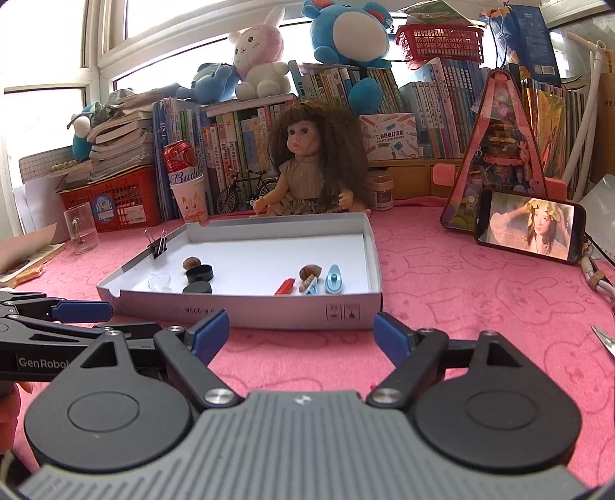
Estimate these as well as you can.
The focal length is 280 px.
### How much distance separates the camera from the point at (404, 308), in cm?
24.9

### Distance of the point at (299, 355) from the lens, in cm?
20.9

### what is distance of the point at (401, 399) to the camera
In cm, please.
5.4

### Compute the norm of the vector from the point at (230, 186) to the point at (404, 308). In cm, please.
50.3

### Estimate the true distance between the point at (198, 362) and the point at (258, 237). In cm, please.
39.0

